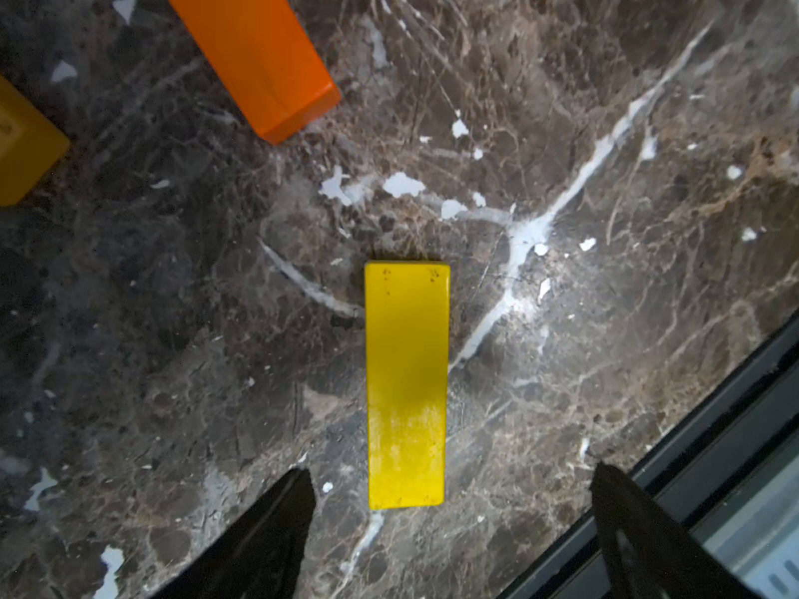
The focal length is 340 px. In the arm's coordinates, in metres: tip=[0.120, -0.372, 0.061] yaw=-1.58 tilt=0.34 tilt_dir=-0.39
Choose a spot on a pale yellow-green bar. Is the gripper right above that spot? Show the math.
Pale yellow-green bar: at (407, 288)
Spot straight below the gripper: (436, 418)
Error right in the image ≈ -0.010 m
Error up in the image ≈ 0.047 m
Image right, in the arm's axes = (cos(yaw), sin(yaw)) = (cos(-1.58), sin(-1.58)) = (-0.009, -1.000)
Image up, in the arm's axes = (-sin(yaw), cos(yaw)) = (1.000, -0.009)
Move = error right · image right + error up · image up = -0.010 · (-0.009, -1.000) + 0.047 · (1.000, -0.009) = (0.047, 0.010) m
Target = tip + move = (0.120, -0.372) + (0.047, 0.010) = (0.167, -0.362) m
Distance to move = √(0.047² + 0.010²) = 0.048 m
Lined up (within 0.02 m)? 0.048 ≥ 0.02, so no
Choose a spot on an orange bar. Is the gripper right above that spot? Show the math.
Orange bar: at (250, 36)
Spot straight below the gripper: (436, 418)
Error right in the image ≈ -0.055 m
Error up in the image ≈ 0.119 m
Image right, in the arm's axes = (cos(yaw), sin(yaw)) = (cos(-1.58), sin(-1.58)) = (-0.009, -1.000)
Image up, in the arm's axes = (-sin(yaw), cos(yaw)) = (1.000, -0.009)
Move = error right · image right + error up · image up = -0.055 · (-0.009, -1.000) + 0.119 · (1.000, -0.009) = (0.119, 0.054) m
Target = tip + move = (0.120, -0.372) + (0.119, 0.054) = (0.239, -0.318) m
Distance to move = √(0.119² + 0.054²) = 0.131 m
Lined up (within 0.02 m)? 0.131 ≥ 0.02, so no
